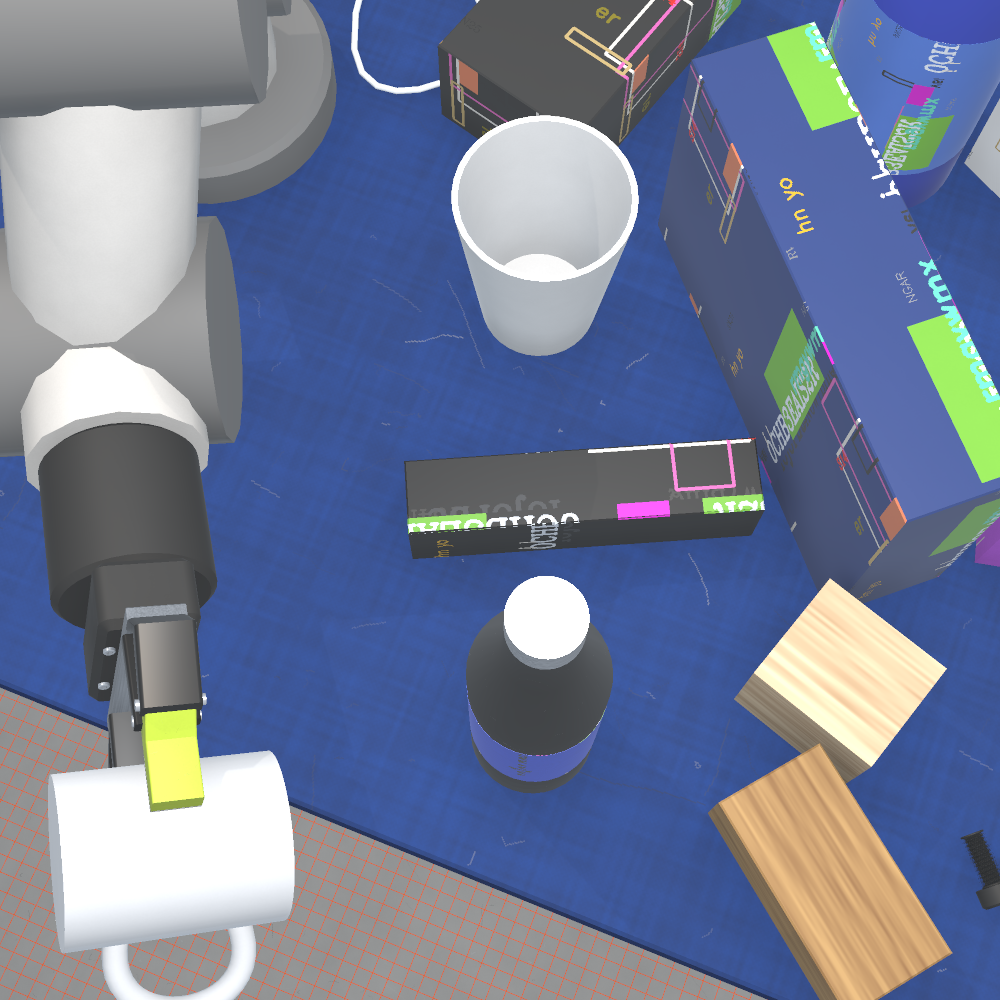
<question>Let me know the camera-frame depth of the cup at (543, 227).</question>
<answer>81.6 cm</answer>
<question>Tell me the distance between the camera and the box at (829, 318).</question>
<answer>66.0 cm</answer>
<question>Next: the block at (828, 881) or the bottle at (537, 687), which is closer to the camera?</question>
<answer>the bottle</answer>
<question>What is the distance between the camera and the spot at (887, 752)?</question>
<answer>75.7 cm</answer>
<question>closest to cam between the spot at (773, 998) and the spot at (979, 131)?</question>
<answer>the spot at (773, 998)</answer>
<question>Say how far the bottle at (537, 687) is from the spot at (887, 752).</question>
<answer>25.5 cm</answer>
